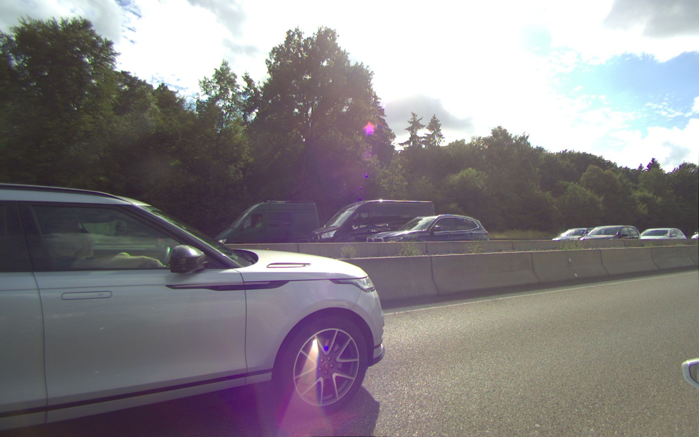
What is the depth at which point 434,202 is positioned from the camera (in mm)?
58770

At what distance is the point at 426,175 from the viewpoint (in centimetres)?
7153

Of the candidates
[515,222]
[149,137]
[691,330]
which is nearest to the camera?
[691,330]

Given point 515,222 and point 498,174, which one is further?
point 498,174

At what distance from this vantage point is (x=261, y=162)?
37.2 meters

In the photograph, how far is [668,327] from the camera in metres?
5.34

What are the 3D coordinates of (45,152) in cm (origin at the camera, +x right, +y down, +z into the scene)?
(-2695, -579, 3148)

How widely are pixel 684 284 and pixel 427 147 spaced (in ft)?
221

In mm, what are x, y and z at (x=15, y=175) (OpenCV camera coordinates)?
(-28728, -3715, 30625)

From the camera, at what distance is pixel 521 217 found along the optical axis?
69067 mm

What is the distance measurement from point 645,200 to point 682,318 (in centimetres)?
9036

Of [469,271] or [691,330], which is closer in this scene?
[691,330]

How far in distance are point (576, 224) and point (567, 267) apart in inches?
2425

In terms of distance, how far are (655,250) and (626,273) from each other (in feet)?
12.3

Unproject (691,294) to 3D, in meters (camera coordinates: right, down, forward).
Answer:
(7.49, 1.55, 7.92)

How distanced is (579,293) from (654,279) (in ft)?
13.7

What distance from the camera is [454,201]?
58176mm

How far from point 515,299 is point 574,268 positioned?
4853 mm

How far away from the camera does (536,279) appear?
9215 mm

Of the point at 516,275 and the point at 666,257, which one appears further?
the point at 666,257

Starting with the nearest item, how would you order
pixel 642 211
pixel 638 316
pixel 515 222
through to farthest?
pixel 638 316
pixel 515 222
pixel 642 211

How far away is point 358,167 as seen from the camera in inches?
1799

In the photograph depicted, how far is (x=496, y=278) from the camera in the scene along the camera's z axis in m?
8.45
